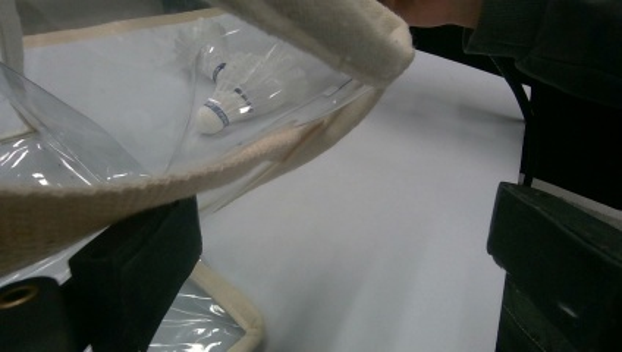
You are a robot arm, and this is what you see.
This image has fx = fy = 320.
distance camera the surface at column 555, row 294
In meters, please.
0.063 meters
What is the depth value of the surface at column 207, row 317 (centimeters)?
14.9 centimeters
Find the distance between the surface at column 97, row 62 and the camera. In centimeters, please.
34.4 centimeters
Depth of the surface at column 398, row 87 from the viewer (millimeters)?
417 millimeters
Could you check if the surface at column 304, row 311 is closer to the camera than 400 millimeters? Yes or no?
Yes
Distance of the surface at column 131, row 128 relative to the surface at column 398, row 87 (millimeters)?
314 millimeters
